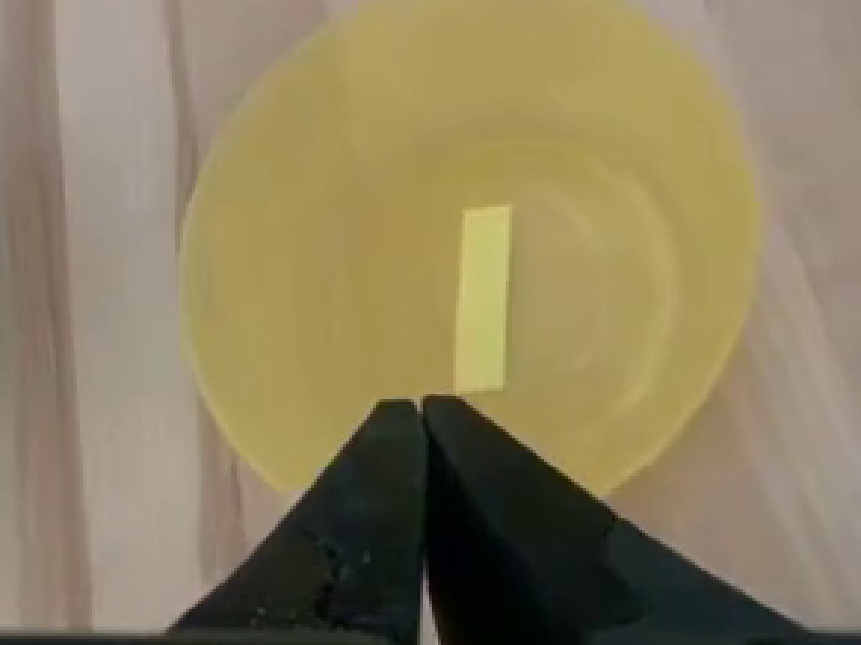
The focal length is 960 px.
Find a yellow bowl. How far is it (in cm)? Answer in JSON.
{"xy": [498, 93], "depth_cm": 22.9}
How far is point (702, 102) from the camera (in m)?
0.210
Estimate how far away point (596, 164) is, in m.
0.223
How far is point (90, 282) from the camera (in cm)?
27.8
